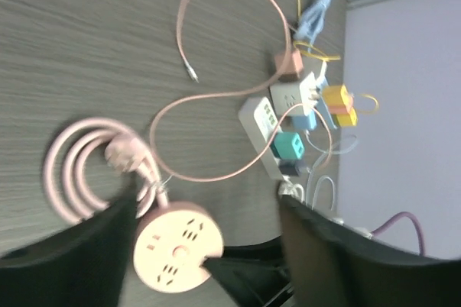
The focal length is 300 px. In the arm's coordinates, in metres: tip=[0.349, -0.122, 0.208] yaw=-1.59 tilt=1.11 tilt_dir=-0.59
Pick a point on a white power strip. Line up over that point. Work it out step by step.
White power strip: pixel (258, 117)
Going straight down, the gripper lands at: (59, 174)
Error right in the picture ≈ 0.279 m
Error up in the picture ≈ 0.073 m
Picture right, in the arm's axes = (cos(yaw), sin(yaw)) = (cos(-1.59), sin(-1.59)) = (-0.019, -1.000)
Picture up, in the arm's axes = (-sin(yaw), cos(yaw)) = (1.000, -0.019)
Move = error right × picture right + error up × picture up = 0.279 × (-0.019, -1.000) + 0.073 × (1.000, -0.019) = (0.068, -0.280) m
New position = tip + move = (0.349, -0.122) + (0.068, -0.280) = (0.417, -0.402) m
Length of the move = √(0.068² + (-0.280)²) = 0.288 m
Lined up before moving (within 0.02 m)? 0.288 ≥ 0.02, so no
